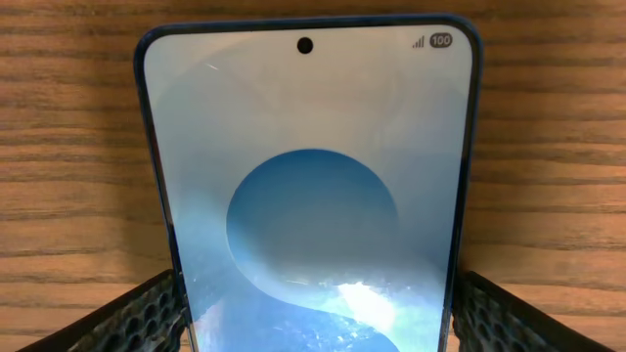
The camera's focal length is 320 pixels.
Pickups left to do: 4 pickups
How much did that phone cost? I can't tell its price from the photo.
What is the current distance between the fingertips and the phone seen at (308, 147) (m)? Round it. Just the number. 0.05
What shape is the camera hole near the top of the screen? A small circle.
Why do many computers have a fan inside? A fan moves air over the hot parts so they don't overheat.
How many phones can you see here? Just one.
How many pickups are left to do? 4 pickups.
